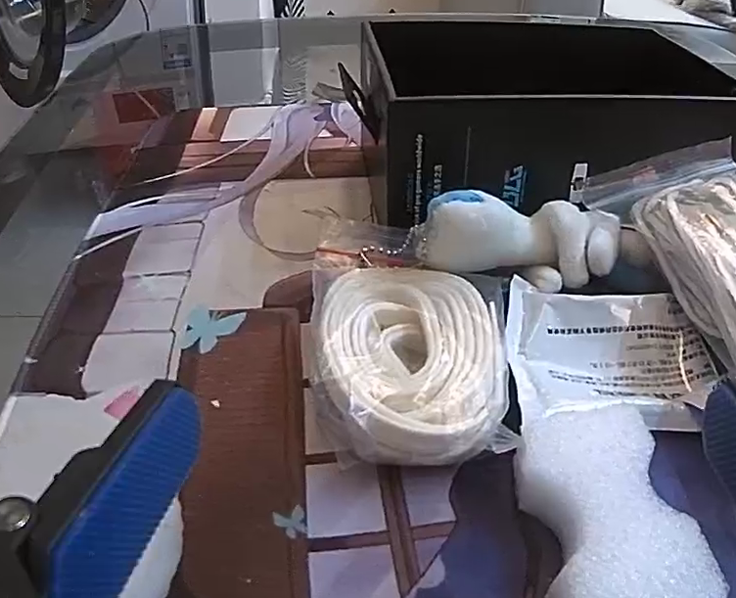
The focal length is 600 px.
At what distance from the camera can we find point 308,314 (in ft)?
0.754

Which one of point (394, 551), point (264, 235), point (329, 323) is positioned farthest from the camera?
point (264, 235)

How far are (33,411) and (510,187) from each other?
20.1 centimetres

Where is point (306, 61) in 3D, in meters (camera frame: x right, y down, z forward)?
(-0.055, -0.198, 0.477)

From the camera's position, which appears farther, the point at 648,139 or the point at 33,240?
the point at 33,240

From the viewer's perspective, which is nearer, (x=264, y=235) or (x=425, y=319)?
(x=425, y=319)

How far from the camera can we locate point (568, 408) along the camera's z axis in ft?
0.547

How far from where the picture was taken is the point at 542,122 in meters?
0.214

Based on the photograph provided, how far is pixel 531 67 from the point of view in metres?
0.311

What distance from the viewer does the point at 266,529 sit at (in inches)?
6.30

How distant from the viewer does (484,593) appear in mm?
142

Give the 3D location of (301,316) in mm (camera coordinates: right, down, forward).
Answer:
(-25, 7, 229)

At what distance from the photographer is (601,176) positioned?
232 millimetres

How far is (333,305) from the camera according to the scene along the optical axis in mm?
202

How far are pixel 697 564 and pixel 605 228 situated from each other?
0.137 meters

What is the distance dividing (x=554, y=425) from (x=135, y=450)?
111 mm

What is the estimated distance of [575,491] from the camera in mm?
142

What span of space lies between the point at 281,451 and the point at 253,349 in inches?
1.83

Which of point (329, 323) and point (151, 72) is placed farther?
point (151, 72)

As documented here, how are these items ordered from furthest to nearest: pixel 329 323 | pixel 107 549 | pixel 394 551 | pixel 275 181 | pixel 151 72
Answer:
pixel 151 72 > pixel 275 181 > pixel 329 323 > pixel 394 551 > pixel 107 549

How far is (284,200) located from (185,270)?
0.069m

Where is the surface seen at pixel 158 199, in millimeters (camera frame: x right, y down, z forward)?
(-111, -49, 298)

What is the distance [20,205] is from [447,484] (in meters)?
0.277
